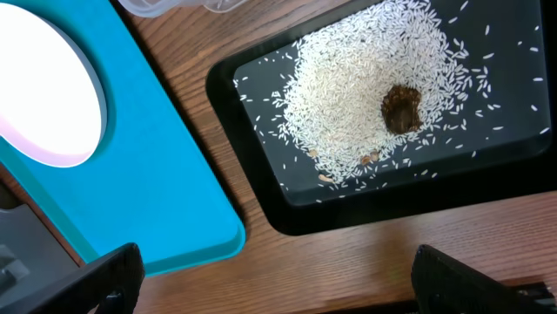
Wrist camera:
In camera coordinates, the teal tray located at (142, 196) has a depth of fifteen inches.
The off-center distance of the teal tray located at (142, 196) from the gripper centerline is seven inches to the left.
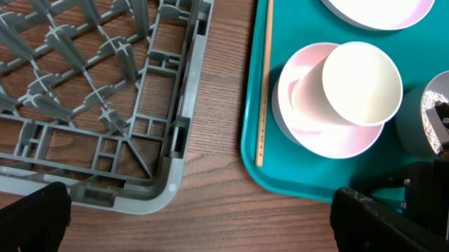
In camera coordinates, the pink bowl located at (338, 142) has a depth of eleven inches.
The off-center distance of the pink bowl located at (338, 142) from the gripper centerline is six inches to the right.
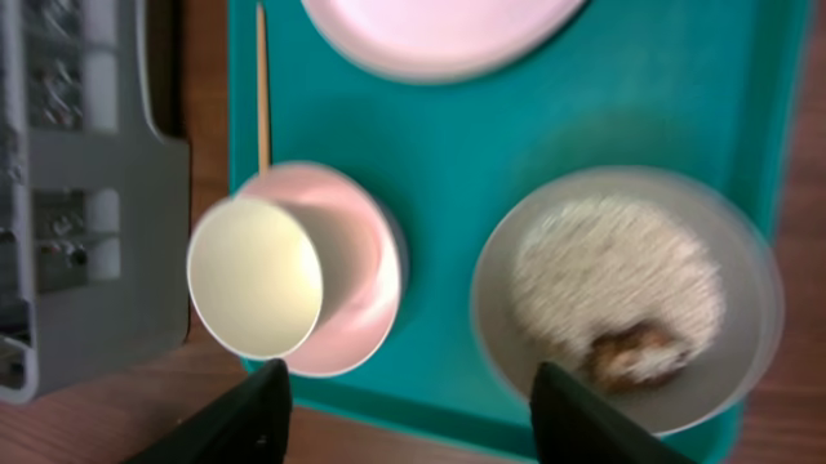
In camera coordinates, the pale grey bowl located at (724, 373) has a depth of seven inches.
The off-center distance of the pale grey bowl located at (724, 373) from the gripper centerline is five inches to the right.
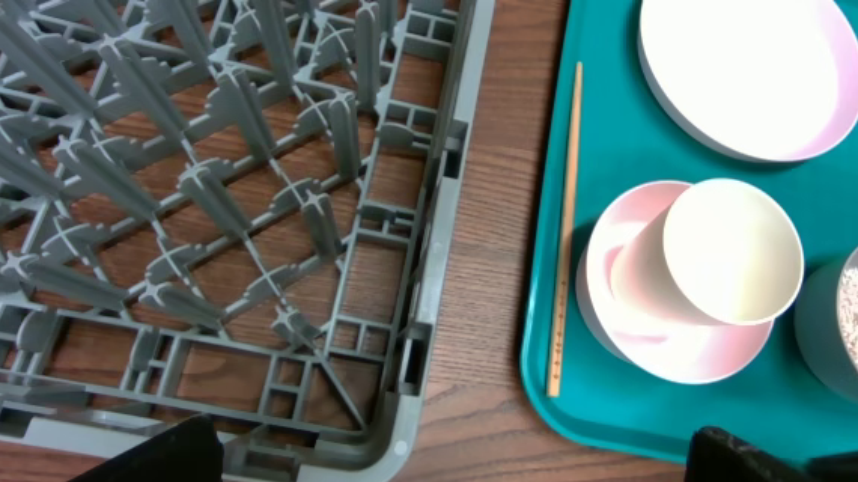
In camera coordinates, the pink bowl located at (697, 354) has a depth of eleven inches.
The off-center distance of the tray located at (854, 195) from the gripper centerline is twelve inches to the right.
